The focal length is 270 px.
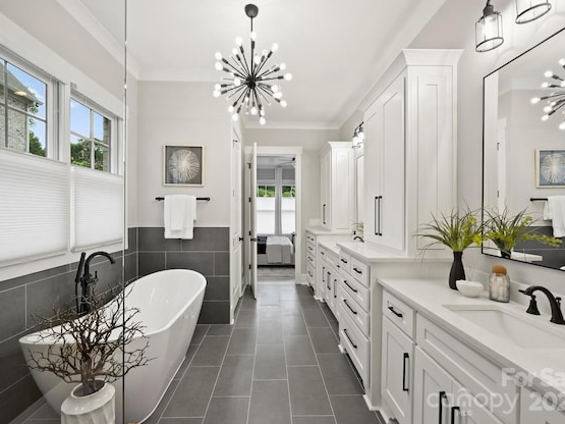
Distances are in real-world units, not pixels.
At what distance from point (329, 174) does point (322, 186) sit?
1.74ft

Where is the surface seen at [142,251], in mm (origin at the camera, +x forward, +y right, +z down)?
(3050, -1615, 449)

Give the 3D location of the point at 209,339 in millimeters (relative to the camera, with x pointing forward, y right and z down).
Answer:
(2782, -768, 1331)

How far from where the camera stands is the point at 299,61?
2873mm

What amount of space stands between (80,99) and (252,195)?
2.95 metres

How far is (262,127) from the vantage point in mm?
4867

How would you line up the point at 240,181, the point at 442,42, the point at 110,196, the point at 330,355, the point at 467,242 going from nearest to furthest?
the point at 110,196
the point at 467,242
the point at 442,42
the point at 330,355
the point at 240,181

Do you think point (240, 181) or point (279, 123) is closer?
point (240, 181)

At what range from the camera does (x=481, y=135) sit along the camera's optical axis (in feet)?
5.49

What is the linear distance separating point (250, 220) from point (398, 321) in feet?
9.81

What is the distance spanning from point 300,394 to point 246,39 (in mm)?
3024

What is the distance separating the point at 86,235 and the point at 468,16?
99.1 inches

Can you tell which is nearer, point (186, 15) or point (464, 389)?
point (464, 389)

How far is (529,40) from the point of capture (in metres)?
1.34

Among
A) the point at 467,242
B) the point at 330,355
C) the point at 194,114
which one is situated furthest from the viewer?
the point at 194,114

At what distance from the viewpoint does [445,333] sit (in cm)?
114

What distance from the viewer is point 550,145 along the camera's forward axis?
122 cm

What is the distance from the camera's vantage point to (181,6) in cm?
208

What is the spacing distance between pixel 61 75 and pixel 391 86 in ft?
6.67

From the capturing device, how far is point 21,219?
0.74 m

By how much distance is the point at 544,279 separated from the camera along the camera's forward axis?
4.17 feet

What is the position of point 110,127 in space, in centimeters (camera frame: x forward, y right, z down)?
(125, -82, -40)

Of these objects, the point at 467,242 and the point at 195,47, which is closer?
the point at 467,242
